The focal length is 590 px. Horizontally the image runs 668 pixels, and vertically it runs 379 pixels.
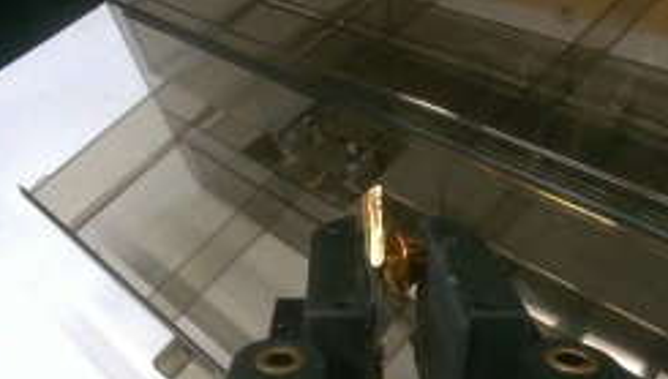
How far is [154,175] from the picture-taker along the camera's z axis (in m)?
0.31

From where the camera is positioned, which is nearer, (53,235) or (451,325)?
(451,325)

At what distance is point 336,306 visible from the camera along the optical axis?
0.07 m

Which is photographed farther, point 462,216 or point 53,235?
point 53,235

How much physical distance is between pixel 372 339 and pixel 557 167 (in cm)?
7.3

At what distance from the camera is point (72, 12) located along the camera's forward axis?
0.55m

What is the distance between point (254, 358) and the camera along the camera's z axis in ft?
0.22

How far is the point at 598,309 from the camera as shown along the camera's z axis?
137 mm

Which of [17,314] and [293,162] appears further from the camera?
[17,314]

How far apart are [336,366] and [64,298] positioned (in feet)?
0.76

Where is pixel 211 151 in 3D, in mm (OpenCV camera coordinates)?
(-52, -16, 254)

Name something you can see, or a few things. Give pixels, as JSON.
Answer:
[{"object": "smoky plastic organizer", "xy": [601, 88]}]

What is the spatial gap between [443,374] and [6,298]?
0.26m

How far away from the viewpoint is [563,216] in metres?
0.13

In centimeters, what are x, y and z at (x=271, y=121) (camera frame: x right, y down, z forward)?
(-2.1, -2.2, 19.6)

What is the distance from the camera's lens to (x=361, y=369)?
73 mm

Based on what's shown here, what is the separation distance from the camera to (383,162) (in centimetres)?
16.2

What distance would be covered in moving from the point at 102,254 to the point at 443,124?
0.20m
